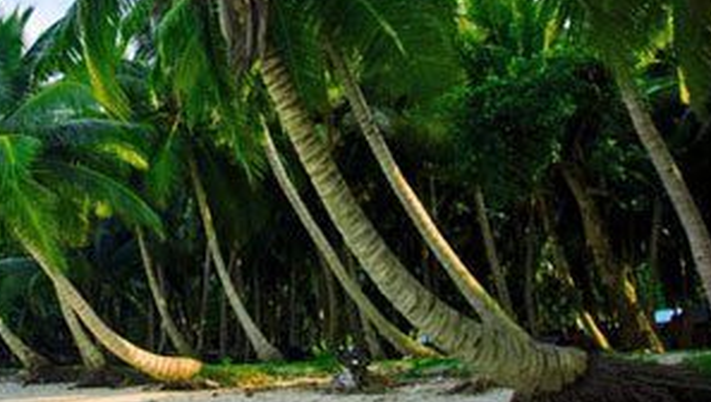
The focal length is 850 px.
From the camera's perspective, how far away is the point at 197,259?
25.1 meters

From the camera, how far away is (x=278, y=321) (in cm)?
2717

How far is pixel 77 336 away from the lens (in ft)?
57.2

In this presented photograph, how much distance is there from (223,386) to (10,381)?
351 inches

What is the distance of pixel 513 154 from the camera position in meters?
14.0

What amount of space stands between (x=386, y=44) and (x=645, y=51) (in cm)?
430

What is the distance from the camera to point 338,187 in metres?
7.78

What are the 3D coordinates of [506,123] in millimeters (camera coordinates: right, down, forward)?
(2266, -1231, 13774)

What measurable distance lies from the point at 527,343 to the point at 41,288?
20.7 meters

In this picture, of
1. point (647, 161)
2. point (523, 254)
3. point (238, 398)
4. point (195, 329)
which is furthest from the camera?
point (195, 329)

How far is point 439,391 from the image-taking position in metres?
11.2

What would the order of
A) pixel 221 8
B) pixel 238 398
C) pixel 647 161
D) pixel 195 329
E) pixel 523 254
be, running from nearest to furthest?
pixel 221 8 < pixel 238 398 < pixel 647 161 < pixel 523 254 < pixel 195 329

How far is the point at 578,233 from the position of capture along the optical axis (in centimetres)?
2151

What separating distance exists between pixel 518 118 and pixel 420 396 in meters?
4.78

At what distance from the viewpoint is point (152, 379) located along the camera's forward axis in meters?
16.6

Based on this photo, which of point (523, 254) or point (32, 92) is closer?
point (32, 92)

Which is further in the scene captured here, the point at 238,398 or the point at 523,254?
the point at 523,254

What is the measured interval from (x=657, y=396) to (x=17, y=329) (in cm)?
2585

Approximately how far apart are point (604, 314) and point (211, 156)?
13.2 m

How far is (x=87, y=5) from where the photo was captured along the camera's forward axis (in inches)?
306

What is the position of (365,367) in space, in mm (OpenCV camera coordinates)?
(72, 2340, 12650)

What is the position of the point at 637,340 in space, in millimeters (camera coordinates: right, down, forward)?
(4444, 2204, 15257)

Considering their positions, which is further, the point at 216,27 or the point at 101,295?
the point at 101,295
